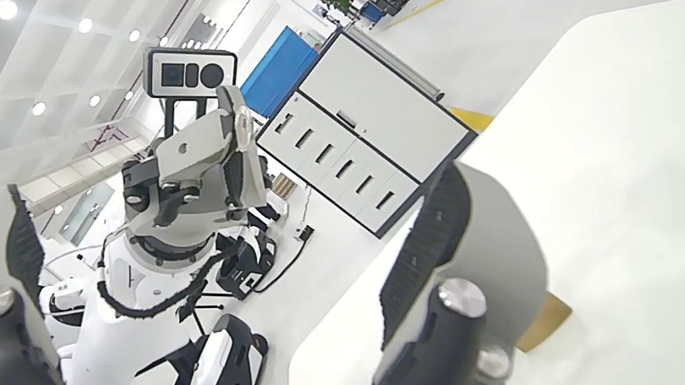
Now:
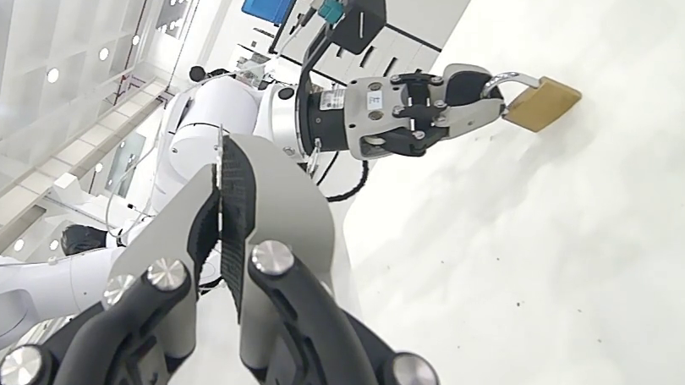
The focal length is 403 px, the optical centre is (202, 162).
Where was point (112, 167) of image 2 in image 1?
[72, 213]
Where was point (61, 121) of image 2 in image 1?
[35, 156]
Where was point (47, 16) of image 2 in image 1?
[50, 54]
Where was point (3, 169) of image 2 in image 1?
out of view
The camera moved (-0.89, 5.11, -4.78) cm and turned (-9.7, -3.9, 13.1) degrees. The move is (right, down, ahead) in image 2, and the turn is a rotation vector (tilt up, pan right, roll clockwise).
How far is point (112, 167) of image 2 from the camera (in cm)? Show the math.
Match in image 1: (72, 213)
Lens distortion: small
Corrected for the turn = (72, 213) rotated by (9.7, 3.9, -13.1) degrees = (110, 169)
Parallax in x = 110 - 112 = -2 px, too small to triangulate
Estimated depth ~ 632.6 cm
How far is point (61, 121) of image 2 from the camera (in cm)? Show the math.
Match in image 1: (35, 156)
Lens distortion: small
Corrected for the turn = (35, 156) rotated by (9.7, 3.9, -13.1) degrees = (60, 123)
Parallax in y = 123 - 121 = 2 px, too small to triangulate
Estimated depth ~ 583.7 cm
